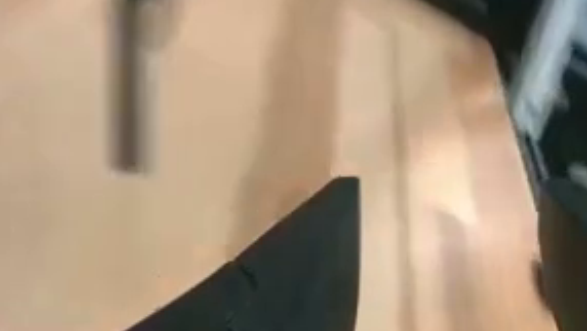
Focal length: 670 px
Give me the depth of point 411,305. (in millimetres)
284
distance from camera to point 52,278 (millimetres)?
219
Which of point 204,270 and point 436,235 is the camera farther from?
point 436,235
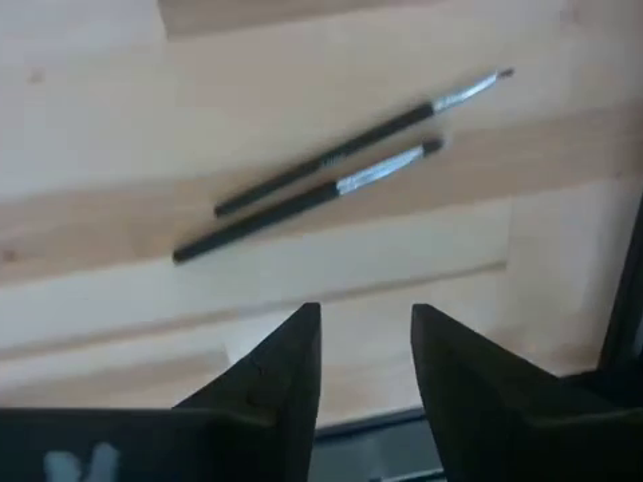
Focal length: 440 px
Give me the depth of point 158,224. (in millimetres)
193
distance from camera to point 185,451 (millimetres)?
36
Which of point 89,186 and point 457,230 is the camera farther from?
point 457,230
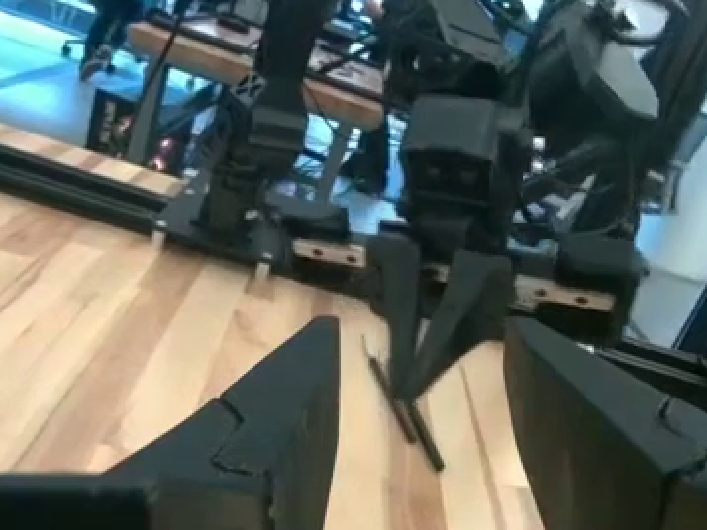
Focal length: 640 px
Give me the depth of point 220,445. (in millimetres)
65
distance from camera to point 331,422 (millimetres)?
93
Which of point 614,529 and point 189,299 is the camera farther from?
point 189,299
